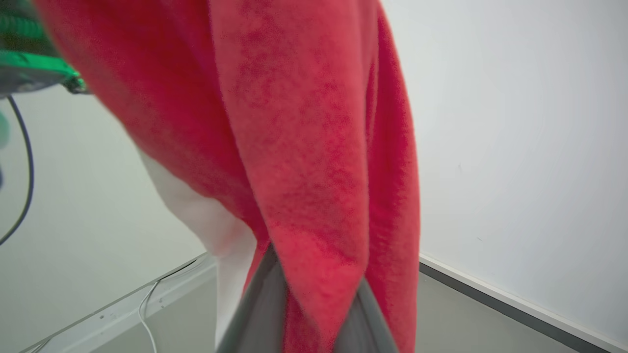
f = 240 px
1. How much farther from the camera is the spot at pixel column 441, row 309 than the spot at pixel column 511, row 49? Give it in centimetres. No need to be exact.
Looks like 23 centimeters.
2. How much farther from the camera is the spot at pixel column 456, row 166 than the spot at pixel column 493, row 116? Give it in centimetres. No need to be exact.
Looks like 10 centimeters.
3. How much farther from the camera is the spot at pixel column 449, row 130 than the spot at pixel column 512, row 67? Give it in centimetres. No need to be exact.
Looks like 14 centimeters.
